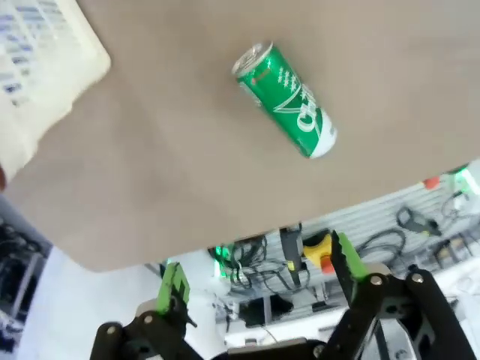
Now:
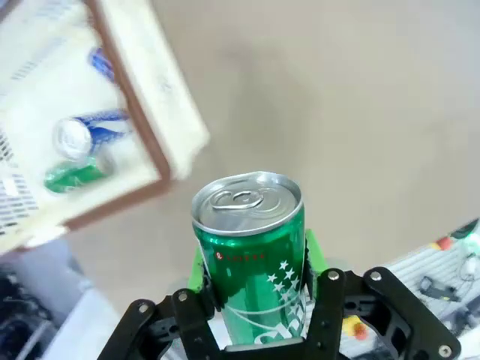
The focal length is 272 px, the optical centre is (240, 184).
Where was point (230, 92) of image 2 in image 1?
out of view
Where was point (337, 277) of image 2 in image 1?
on the gripper
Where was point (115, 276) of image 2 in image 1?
[55, 223]
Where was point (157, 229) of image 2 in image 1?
[78, 172]
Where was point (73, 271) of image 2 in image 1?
hidden
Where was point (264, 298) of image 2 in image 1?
moved
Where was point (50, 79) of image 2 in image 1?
out of view
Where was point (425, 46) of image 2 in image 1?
out of view
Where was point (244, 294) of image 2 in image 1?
moved
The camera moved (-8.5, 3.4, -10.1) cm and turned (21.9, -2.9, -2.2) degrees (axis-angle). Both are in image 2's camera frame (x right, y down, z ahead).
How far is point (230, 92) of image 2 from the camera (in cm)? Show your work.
Match in image 1: out of view, so can't triangulate
Depth ≈ 38.0 cm
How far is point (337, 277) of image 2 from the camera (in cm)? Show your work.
Match in image 1: it moves with the camera, so can't triangulate
Depth ≈ 10.5 cm
